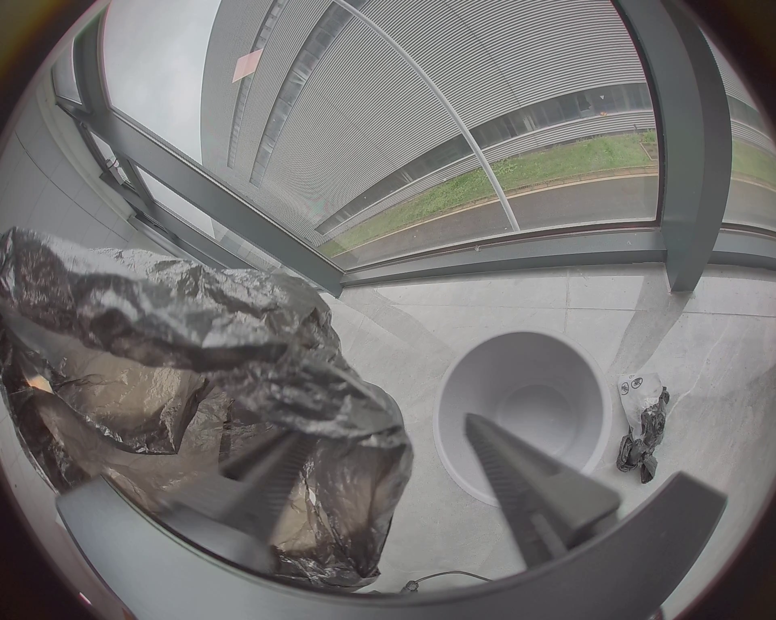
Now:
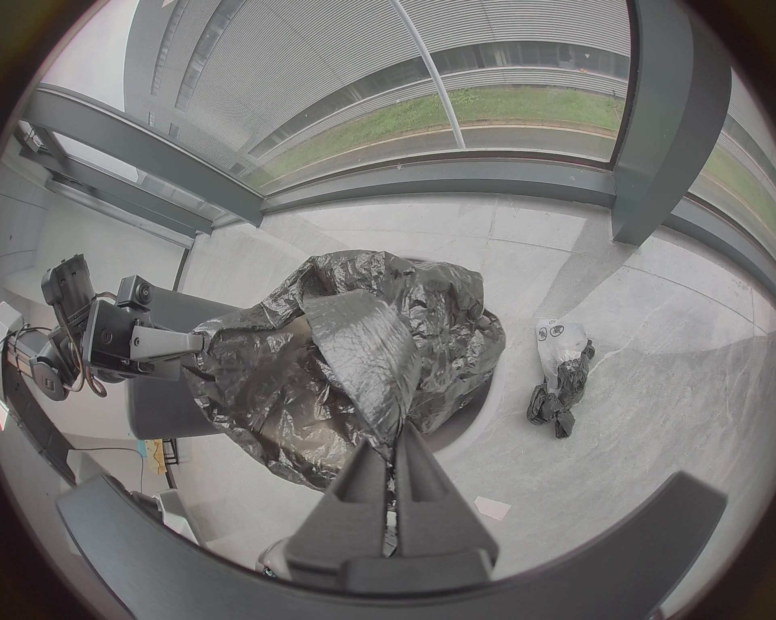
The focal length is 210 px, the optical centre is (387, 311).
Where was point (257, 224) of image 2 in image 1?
[336, 295]
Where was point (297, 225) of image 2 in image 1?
[378, 299]
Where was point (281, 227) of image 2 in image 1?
[361, 299]
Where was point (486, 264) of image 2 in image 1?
[567, 331]
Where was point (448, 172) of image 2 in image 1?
[523, 251]
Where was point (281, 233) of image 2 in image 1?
[362, 306]
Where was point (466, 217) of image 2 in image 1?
[543, 290]
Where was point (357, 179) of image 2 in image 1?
[437, 260]
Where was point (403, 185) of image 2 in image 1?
[482, 265]
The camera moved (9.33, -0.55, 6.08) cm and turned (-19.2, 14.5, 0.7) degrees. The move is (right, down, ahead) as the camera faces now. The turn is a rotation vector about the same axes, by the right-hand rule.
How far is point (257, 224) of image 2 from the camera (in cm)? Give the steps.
Match in image 1: (336, 295)
Lens distortion: too large to triangulate
Depth ≈ 97.2 cm
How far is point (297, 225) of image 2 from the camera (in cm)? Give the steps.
Match in image 1: (378, 299)
Lens distortion: too large to triangulate
Depth ≈ 77.7 cm
